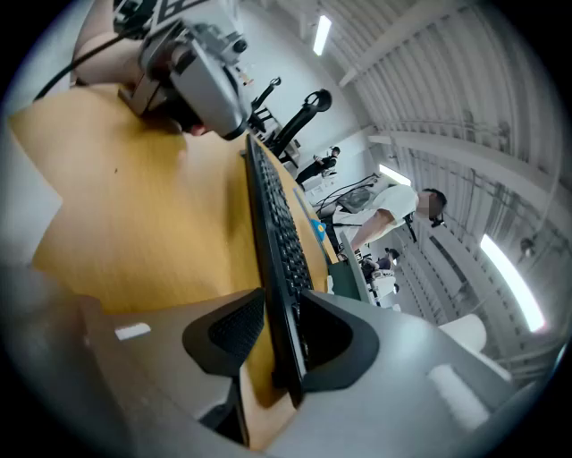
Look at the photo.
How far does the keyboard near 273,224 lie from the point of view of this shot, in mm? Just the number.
180
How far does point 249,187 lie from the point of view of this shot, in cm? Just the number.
21.2
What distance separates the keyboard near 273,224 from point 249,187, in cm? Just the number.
8.1
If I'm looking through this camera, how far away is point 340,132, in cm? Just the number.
317.1
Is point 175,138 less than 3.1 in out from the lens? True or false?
false
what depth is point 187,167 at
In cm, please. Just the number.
12.0
